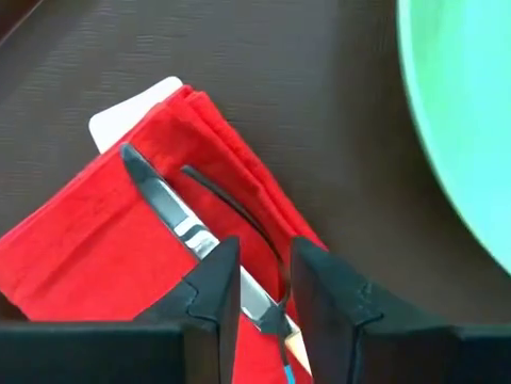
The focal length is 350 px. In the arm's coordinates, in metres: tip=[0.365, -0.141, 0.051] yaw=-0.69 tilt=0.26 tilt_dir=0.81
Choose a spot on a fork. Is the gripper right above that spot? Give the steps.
Fork: pixel (226, 203)
Spot straight below the gripper: (260, 232)
Error right in the picture ~ -0.014 m
Error up in the picture ~ 0.013 m
Picture right, in the arm's axes = (cos(yaw), sin(yaw)) = (cos(-0.69), sin(-0.69)) = (0.771, -0.637)
Picture up, in the arm's axes = (-sin(yaw), cos(yaw)) = (0.637, 0.771)
Move = error right * picture right + error up * picture up = -0.014 * (0.771, -0.637) + 0.013 * (0.637, 0.771) = (-0.003, 0.019) m
New position = tip + move = (0.365, -0.141) + (-0.003, 0.019) = (0.362, -0.122) m
Distance to move = sqrt((-0.003)**2 + 0.019**2) = 0.019 m
Lined up (within 0.02 m)? 0.019 < 0.02, so yes
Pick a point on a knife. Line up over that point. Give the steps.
Knife: pixel (166, 203)
Spot straight below the gripper: (260, 232)
Error right in the picture ~ -0.039 m
Error up in the picture ~ 0.013 m
Picture right, in the arm's axes = (cos(yaw), sin(yaw)) = (cos(-0.69), sin(-0.69)) = (0.771, -0.637)
Picture up, in the arm's axes = (-sin(yaw), cos(yaw)) = (0.637, 0.771)
Move = error right * picture right + error up * picture up = -0.039 * (0.771, -0.637) + 0.013 * (0.637, 0.771) = (-0.022, 0.035) m
New position = tip + move = (0.365, -0.141) + (-0.022, 0.035) = (0.343, -0.106) m
Distance to move = sqrt((-0.022)**2 + 0.035**2) = 0.041 m
Already lined up (within 0.02 m)? 0.041 >= 0.02, so no
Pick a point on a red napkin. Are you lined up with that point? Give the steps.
Red napkin: pixel (98, 245)
Spot straight below the gripper: (260, 232)
Error right in the picture ~ -0.071 m
Error up in the picture ~ -0.007 m
Picture right, in the arm's axes = (cos(yaw), sin(yaw)) = (cos(-0.69), sin(-0.69)) = (0.771, -0.637)
Picture up, in the arm's axes = (-sin(yaw), cos(yaw)) = (0.637, 0.771)
Move = error right * picture right + error up * picture up = -0.071 * (0.771, -0.637) + (-0.007) * (0.637, 0.771) = (-0.059, 0.040) m
New position = tip + move = (0.365, -0.141) + (-0.059, 0.040) = (0.306, -0.101) m
Distance to move = sqrt((-0.059)**2 + 0.040**2) = 0.071 m
Lined up (within 0.02 m)? 0.071 >= 0.02, so no
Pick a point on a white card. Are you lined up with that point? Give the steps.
White card: pixel (134, 107)
Spot straight below the gripper: (260, 232)
Error right in the picture ~ -0.055 m
Error up in the picture ~ 0.054 m
Picture right, in the arm's axes = (cos(yaw), sin(yaw)) = (cos(-0.69), sin(-0.69)) = (0.771, -0.637)
Picture up, in the arm's axes = (-sin(yaw), cos(yaw)) = (0.637, 0.771)
Move = error right * picture right + error up * picture up = -0.055 * (0.771, -0.637) + 0.054 * (0.637, 0.771) = (-0.008, 0.077) m
New position = tip + move = (0.365, -0.141) + (-0.008, 0.077) = (0.357, -0.064) m
Distance to move = sqrt((-0.008)**2 + 0.077**2) = 0.077 m
Lined up (within 0.02 m)? 0.077 >= 0.02, so no
